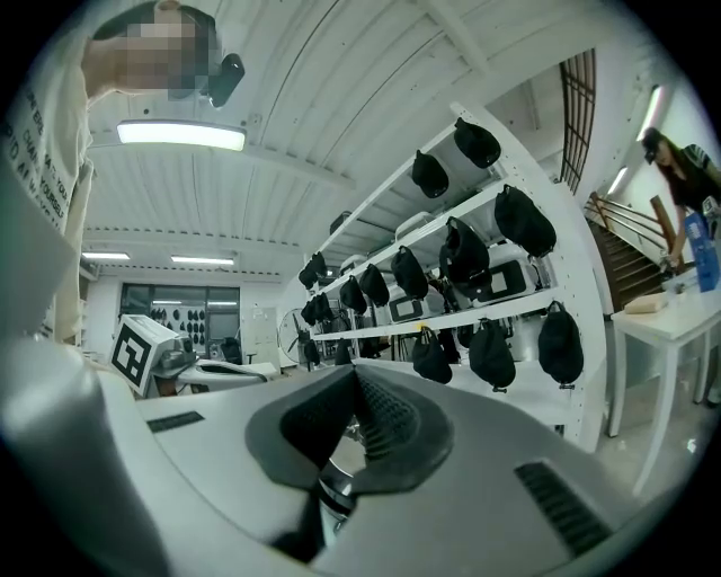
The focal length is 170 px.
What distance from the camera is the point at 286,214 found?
2.477 metres

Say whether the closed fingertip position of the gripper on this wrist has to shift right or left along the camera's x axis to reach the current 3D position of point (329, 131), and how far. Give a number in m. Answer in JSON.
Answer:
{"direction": "left", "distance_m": 0.276}

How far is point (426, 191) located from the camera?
0.733m

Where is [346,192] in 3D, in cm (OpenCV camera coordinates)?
(-15.1, -121.3, 207.5)

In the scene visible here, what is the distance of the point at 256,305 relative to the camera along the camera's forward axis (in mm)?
4177

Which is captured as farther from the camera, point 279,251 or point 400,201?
point 279,251

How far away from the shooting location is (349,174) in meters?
1.945

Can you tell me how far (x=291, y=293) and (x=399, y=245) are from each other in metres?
4.541

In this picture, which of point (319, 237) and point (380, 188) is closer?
point (380, 188)

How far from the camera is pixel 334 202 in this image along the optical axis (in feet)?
7.908

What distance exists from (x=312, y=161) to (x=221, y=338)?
4596 mm

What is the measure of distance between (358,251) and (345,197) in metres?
1.084

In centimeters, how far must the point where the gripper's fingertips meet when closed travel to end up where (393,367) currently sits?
148.0

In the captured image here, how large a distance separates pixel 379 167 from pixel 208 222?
106.57 inches

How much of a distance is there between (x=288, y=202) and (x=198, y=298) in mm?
3865

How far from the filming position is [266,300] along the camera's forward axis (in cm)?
441.7

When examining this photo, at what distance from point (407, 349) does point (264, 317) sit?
3.490 meters

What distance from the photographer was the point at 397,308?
1.091 metres

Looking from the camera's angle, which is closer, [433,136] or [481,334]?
[481,334]

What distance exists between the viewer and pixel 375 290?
0.924 metres

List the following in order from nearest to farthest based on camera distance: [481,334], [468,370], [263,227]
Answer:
[481,334] → [468,370] → [263,227]

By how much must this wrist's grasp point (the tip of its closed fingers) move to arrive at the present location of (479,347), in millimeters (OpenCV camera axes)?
(404, 154, 364)

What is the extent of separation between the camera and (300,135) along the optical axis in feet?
4.389

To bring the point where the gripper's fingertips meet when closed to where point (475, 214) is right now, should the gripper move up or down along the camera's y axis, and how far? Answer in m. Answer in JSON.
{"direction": "up", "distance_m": 0.343}

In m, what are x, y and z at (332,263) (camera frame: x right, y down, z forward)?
(-0.298, -0.255, 2.001)

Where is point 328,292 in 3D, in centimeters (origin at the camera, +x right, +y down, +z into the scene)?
(-26.9, 7.2, 153.4)

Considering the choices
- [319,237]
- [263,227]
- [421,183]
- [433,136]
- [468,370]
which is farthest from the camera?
[319,237]
